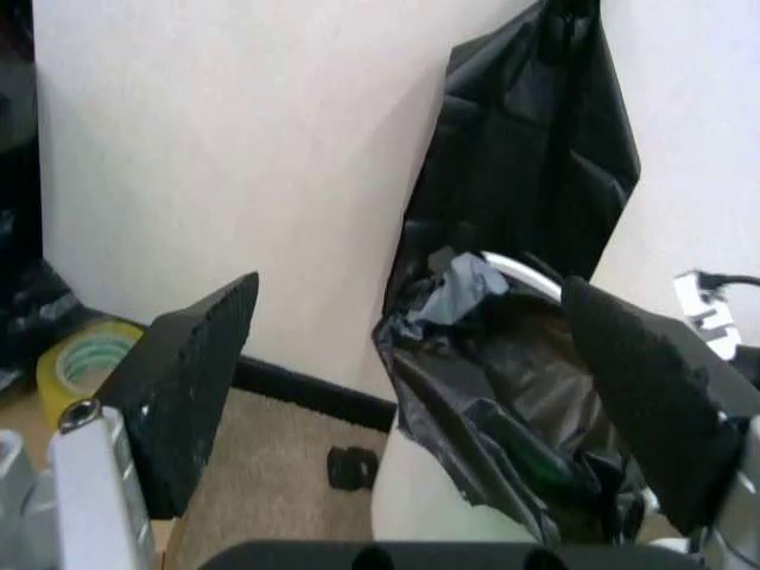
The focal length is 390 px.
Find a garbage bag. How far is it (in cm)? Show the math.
Pixel: (529, 175)
Opposite edges: (434, 134), (631, 191)
Size in pixels = √((631 - 434)² + (191 - 134)²) = 205 px
True size ≈ 25.3 cm
Depth = focal length · true size / size in pixels = 390 · 25.3 / 205 = 48.1 cm
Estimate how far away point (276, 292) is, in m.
0.587
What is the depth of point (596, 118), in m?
0.474
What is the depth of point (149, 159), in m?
0.504
